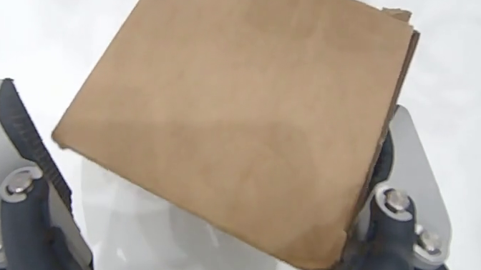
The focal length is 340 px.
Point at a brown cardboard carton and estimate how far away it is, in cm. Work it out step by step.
Position in the image: (245, 91)
Opposite edges: (109, 46), (378, 150)
Size in pixels = √((378 - 109)² + (150 - 46)²) = 288 px
Real size ≈ 8.2 cm
Depth = focal length × real size / size in pixels = 340 × 8.2 / 288 = 9.7 cm
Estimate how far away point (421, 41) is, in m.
0.196
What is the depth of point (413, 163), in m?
0.093
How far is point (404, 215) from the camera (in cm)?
7.8
